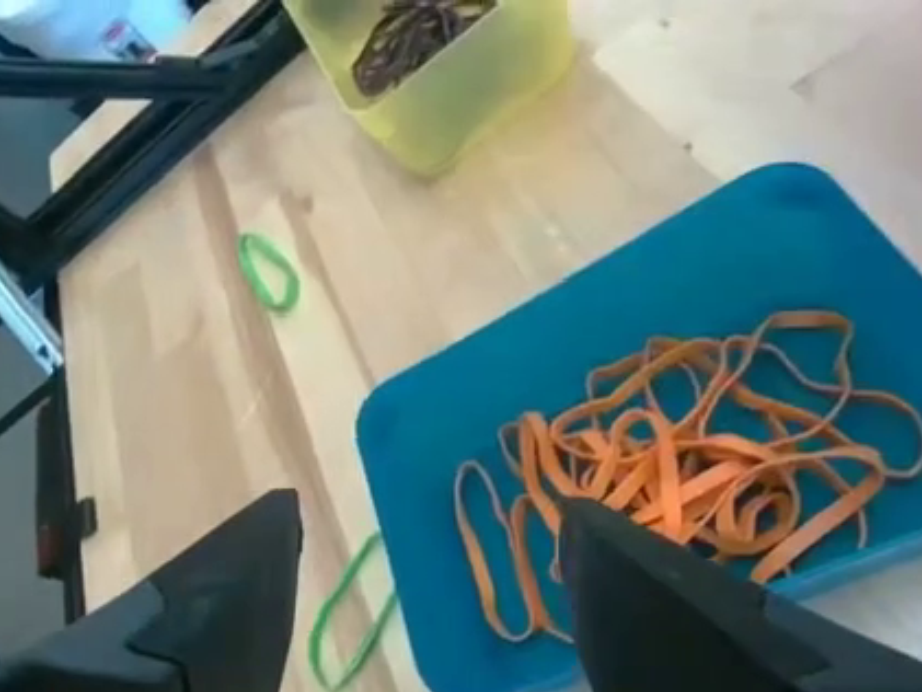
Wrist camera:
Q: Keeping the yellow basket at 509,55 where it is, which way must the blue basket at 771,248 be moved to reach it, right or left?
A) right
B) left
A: B
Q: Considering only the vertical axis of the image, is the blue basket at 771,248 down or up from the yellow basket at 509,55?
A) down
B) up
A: A
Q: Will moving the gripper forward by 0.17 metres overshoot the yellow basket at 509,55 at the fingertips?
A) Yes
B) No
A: B
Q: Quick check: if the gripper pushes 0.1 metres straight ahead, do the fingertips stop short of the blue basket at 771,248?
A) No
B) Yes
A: B
